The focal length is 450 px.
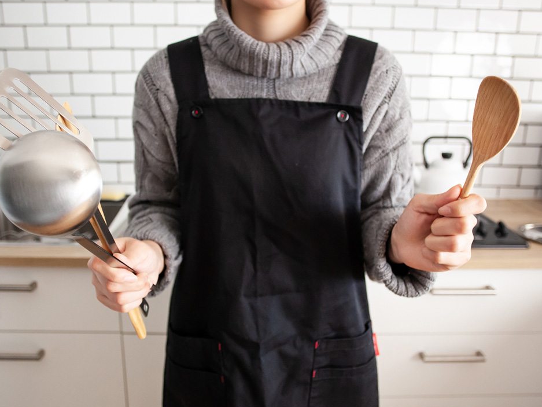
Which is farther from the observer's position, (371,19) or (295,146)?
(371,19)

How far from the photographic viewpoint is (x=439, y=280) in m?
1.19

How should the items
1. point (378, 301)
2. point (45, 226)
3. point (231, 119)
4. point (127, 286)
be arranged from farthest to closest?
point (378, 301) → point (231, 119) → point (127, 286) → point (45, 226)

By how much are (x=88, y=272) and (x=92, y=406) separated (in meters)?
0.39

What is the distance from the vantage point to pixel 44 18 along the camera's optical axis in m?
1.46

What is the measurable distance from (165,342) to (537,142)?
1.45 meters

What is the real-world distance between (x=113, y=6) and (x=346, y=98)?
1.06 meters

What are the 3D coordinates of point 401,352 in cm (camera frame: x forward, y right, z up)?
(123, 36, -41)

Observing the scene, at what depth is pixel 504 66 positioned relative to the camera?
158 centimetres

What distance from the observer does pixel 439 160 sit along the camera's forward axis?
4.51ft

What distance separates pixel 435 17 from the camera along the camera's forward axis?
1.53 meters

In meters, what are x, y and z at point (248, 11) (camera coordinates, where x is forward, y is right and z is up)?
(0.80, -0.04, 0.34)

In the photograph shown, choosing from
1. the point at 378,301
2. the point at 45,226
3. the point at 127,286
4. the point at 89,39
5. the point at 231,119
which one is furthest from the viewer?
the point at 89,39

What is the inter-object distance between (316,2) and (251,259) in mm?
479

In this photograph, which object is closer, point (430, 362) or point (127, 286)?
point (127, 286)

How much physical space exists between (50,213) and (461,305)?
1.10m

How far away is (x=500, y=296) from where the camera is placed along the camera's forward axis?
120 cm

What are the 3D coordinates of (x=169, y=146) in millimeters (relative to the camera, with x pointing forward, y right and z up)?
(816, -188, 105)

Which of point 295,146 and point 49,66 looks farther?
point 49,66

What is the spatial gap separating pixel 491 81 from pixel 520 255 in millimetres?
801

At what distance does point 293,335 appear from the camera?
81cm

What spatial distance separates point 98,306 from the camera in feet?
3.74

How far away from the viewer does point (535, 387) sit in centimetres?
125
